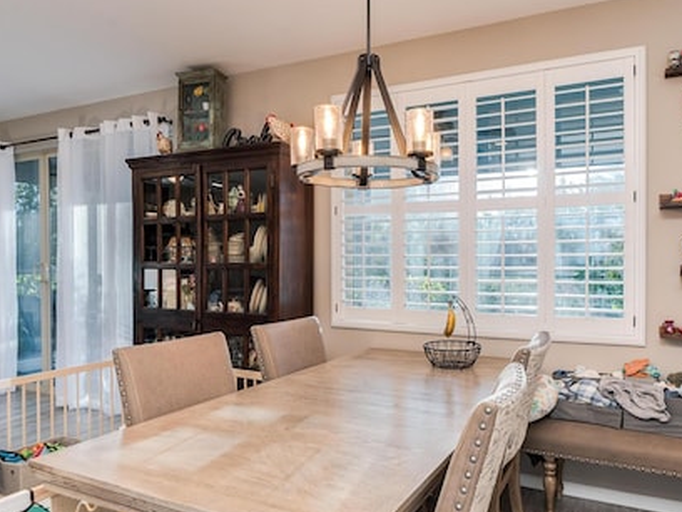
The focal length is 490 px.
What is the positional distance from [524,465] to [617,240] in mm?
1365

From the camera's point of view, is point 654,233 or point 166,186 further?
point 166,186

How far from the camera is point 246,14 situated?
9.60 feet

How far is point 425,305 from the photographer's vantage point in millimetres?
3035

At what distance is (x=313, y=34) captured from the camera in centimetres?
314

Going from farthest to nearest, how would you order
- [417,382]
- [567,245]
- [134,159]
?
1. [134,159]
2. [567,245]
3. [417,382]

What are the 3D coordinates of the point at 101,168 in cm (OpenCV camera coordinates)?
(-196, -72, 436)

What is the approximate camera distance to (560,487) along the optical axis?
8.15ft

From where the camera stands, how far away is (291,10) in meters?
2.86

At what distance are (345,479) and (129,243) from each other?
3553 millimetres

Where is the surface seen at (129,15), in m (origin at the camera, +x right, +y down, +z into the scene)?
(-1.19, -1.37, 3.01)

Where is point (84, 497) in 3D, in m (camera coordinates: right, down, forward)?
(-0.63, 0.60, 1.30)

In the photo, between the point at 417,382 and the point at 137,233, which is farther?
the point at 137,233

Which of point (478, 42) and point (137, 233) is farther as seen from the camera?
point (137, 233)

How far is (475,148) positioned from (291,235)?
4.25 ft

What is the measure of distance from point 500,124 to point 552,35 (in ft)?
1.82

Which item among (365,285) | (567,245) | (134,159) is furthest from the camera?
(134,159)

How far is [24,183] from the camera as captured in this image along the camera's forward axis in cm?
529

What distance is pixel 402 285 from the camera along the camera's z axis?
123 inches

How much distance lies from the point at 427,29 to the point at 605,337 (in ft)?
6.84

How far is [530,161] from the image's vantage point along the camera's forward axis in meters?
2.69

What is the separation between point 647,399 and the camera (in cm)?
211

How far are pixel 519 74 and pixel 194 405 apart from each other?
2.39 metres
